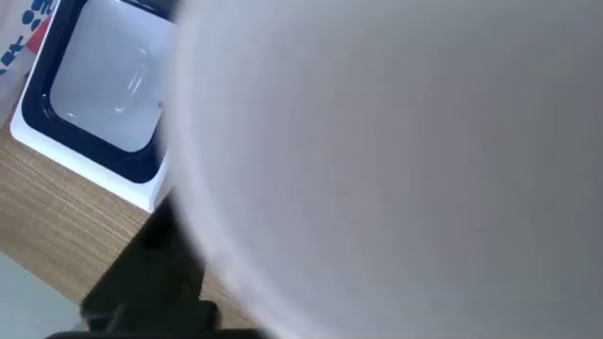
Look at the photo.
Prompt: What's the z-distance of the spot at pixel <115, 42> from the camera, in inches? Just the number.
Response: 6.0

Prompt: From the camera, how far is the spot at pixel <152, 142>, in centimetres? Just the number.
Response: 14.7

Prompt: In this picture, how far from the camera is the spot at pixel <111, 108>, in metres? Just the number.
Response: 0.152

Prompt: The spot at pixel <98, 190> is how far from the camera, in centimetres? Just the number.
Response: 21.1

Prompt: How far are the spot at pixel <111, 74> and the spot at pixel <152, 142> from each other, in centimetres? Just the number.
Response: 4.2

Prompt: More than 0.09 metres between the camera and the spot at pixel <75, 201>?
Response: Yes.

